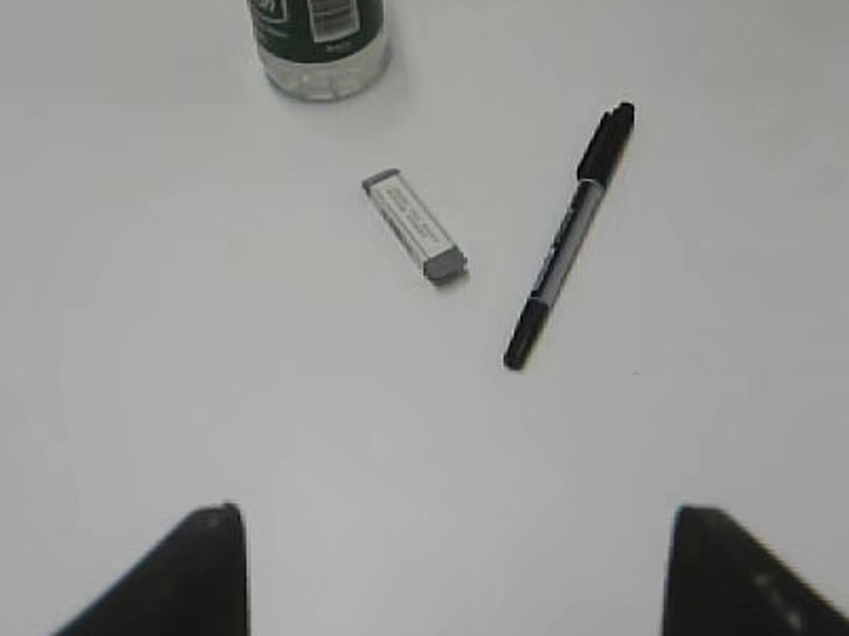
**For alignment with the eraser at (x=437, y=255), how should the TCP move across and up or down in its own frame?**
Left by 0.1 cm / down by 5.5 cm

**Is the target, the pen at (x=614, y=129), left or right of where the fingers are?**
Right

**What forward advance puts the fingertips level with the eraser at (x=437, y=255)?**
28.2 cm

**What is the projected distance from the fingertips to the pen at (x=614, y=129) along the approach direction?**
33.8 cm

